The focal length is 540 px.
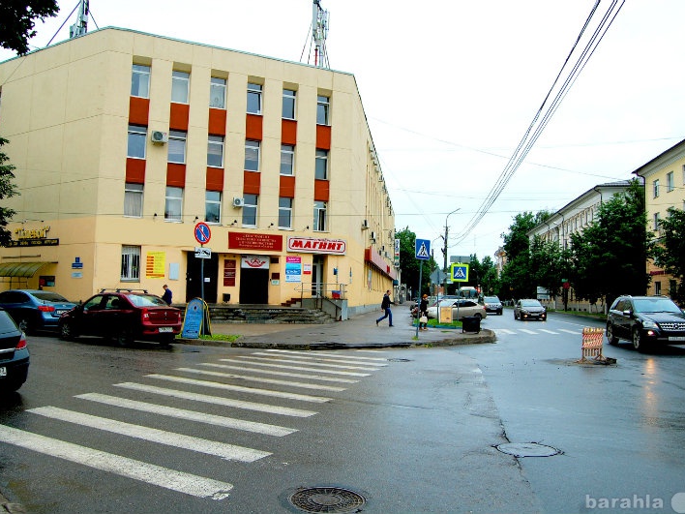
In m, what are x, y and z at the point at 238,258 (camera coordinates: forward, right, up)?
(29.73, -5.73, -0.11)

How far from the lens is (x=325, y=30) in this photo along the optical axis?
35.4 m

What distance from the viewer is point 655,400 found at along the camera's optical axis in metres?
8.66

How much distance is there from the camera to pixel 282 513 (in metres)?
4.12

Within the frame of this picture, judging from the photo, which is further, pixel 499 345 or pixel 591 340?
pixel 499 345

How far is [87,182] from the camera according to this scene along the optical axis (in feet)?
92.0

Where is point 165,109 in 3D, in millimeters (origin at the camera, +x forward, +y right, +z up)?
(29069, -9510, 7919)

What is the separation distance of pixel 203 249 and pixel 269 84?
52.3ft

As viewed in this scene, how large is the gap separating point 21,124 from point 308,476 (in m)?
33.8

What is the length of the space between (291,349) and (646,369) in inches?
383

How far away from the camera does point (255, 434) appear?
20.6ft

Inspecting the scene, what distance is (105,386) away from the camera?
921 cm

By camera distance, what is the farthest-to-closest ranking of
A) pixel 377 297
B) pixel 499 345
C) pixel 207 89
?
pixel 377 297, pixel 207 89, pixel 499 345

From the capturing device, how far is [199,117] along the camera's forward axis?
97.1ft

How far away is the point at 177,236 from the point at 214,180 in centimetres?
370

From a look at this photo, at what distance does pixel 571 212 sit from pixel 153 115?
65.0 metres

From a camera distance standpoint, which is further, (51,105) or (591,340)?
(51,105)

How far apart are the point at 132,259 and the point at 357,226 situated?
46.4 ft

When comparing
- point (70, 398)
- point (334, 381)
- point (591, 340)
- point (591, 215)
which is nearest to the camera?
point (70, 398)

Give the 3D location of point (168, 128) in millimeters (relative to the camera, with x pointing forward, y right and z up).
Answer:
(29099, -9363, 6937)

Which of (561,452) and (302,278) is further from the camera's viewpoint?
(302,278)

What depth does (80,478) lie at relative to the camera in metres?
4.85

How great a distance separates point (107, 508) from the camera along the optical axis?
4.21 m
